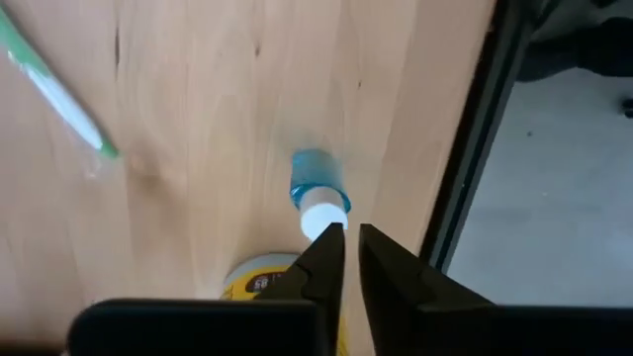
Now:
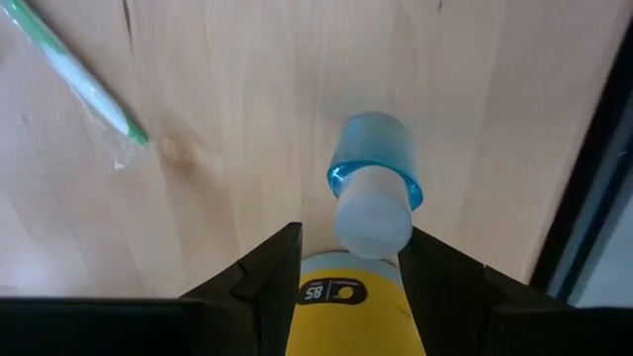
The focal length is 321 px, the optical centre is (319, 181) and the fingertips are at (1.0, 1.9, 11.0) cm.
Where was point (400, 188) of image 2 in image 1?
[339, 201]
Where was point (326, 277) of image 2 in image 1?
[269, 271]
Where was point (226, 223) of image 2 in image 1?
[181, 230]
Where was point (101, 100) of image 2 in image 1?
[79, 119]
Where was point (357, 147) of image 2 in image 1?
[309, 174]
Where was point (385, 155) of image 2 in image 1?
[328, 180]
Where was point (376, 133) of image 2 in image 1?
[320, 164]
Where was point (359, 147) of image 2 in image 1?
[311, 174]
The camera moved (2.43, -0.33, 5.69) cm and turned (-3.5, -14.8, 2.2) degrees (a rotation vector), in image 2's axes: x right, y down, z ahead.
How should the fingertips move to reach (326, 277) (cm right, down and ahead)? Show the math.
In image 1: (269, 271)
Lens distortion: small
Without the rotation = (269, 271) rotated by (3.5, 14.8, -2.2) degrees = (356, 250)
Disparity in x = 356 − 326 = 30 px
Pixels from centre = 356 − 319 = 37 px
Depth = (focal length × move right − pixels from centre × move ahead) ÷ disparity = (321 × 2.43 − 37 × 5.69) ÷ 30 = (780.03 − 210.53) ÷ 30 = 569.5 ÷ 30 = 19.0 cm
Right of the camera = (x − centre x) × depth ÷ focal length = (326 − 319) × 19.0 ÷ 321 = 0.4 cm
Down from the camera = (y − centre y) × depth ÷ focal length = (277 − 181) × 19.0 ÷ 321 = 5.7 cm
Offset = (right, down, depth) − fingertips = (0.4, 5.7, 19.0) − (1.0, 1.9, 11.0) = (-0.6, 3.8, 8.0) cm
Is that point where the fingertips would close? no
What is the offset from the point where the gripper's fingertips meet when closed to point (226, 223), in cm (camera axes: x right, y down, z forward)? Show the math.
In image 1: (181, 230)
Lens distortion: small
Without the rotation = (181, 230) rotated by (3.5, 14.8, -2.2) degrees = (273, 211)
Disparity in x = 273 − 226 = 47 px
Pixels from centre = 273 − 319 = -46 px
Depth = (focal length × move right − pixels from centre × move ahead) ÷ disparity = (321 × 2.43 − (-46) × 5.69) ÷ 47 = (780.03 − (-261.74)) ÷ 47 = 1041.77 ÷ 47 = 22.2 cm
Right of the camera = (x − centre x) × depth ÷ focal length = (226 − 319) × 22.2 ÷ 321 = -6.4 cm
Down from the camera = (y − centre y) × depth ÷ focal length = (223 − 181) × 22.2 ÷ 321 = 2.9 cm
Offset = (right, down, depth) − fingertips = (-6.4, 2.9, 22.2) − (1.0, 1.9, 11.0) = (-7.4, 1.0, 11.2) cm
Is that point where the fingertips would close? no
